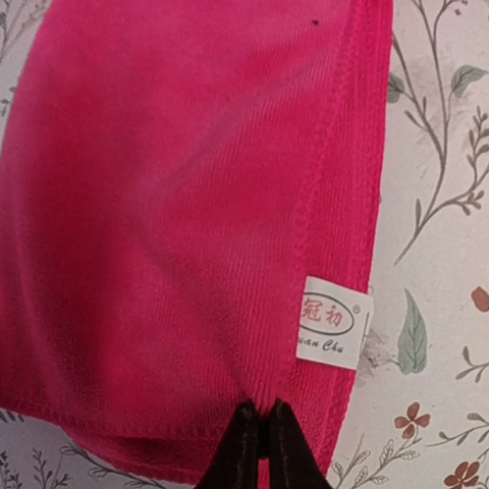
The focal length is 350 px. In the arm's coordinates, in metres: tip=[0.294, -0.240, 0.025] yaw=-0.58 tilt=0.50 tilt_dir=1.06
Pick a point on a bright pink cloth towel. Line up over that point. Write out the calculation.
Bright pink cloth towel: at (189, 168)
Going straight down, the gripper lands at: (266, 387)
Error right in the picture ≈ -0.023 m
Error up in the picture ≈ 0.075 m
Picture right, in the arm's axes = (cos(yaw), sin(yaw)) = (cos(-0.58), sin(-0.58)) = (0.836, -0.548)
Picture up, in the arm's axes = (-sin(yaw), cos(yaw)) = (0.548, 0.836)
Move = error right * picture right + error up * picture up = -0.023 * (0.836, -0.548) + 0.075 * (0.548, 0.836) = (0.022, 0.075) m
New position = tip + move = (0.294, -0.240) + (0.022, 0.075) = (0.316, -0.165) m
Distance to move = sqrt(0.022^2 + 0.075^2) = 0.078 m
Lined up to begin with (within 0.02 m)? 0.078 >= 0.02, so no
